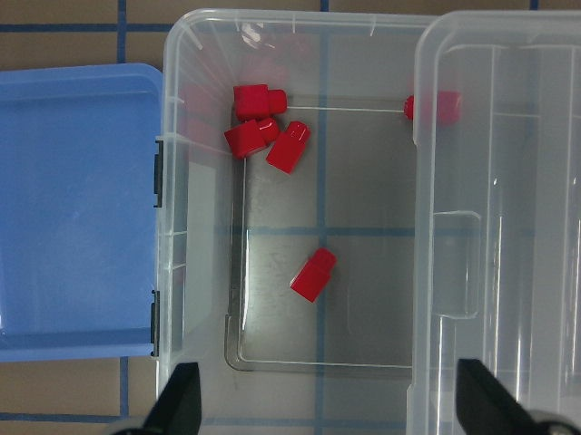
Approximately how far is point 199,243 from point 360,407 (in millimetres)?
291

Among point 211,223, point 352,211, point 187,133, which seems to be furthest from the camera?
point 352,211

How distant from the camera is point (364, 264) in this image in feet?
1.646

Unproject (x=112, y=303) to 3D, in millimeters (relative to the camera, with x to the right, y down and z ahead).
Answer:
(-218, 102, 509)

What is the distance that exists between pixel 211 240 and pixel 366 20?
0.245m

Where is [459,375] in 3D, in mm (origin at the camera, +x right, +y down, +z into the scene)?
(56, 52, 141)

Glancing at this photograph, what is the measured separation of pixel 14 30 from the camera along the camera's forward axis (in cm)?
49.6

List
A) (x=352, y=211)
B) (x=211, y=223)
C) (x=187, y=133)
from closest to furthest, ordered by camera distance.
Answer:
1. (x=187, y=133)
2. (x=211, y=223)
3. (x=352, y=211)

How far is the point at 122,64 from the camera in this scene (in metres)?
0.468

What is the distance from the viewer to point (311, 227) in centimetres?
50.0

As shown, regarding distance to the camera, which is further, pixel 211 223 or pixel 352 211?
pixel 352 211

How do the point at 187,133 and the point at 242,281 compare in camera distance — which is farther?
the point at 242,281

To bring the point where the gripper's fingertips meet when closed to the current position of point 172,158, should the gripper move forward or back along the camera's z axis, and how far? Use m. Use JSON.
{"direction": "forward", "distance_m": 0.167}

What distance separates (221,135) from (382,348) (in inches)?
12.26

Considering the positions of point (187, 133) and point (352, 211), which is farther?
point (352, 211)

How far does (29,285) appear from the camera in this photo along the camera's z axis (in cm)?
50.9

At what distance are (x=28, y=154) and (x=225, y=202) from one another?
9.77 inches

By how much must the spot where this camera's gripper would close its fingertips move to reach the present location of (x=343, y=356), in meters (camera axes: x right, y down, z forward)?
(0.048, 0.108, 0.346)

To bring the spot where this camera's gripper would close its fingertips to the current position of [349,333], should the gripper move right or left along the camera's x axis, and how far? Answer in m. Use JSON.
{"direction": "right", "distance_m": 0.056}

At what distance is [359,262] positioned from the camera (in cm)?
50.2

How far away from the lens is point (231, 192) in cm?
49.5

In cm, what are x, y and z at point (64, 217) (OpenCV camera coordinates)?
(-27.3, -0.3, 50.4)

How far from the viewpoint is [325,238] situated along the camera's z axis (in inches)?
19.72

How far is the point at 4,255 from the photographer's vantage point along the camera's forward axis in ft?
1.665

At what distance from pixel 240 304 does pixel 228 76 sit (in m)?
0.261

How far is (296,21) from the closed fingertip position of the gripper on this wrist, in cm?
25.8

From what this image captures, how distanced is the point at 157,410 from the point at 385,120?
1.434 ft
